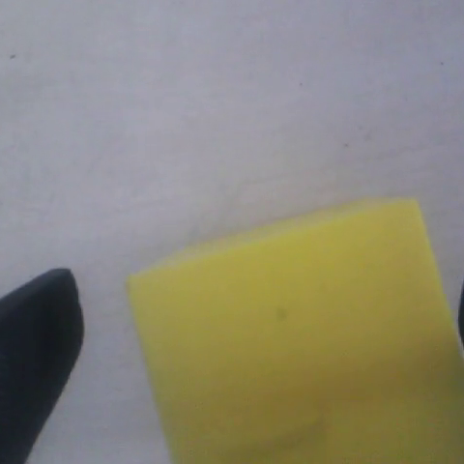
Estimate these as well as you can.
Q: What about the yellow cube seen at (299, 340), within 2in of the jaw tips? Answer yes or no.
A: yes
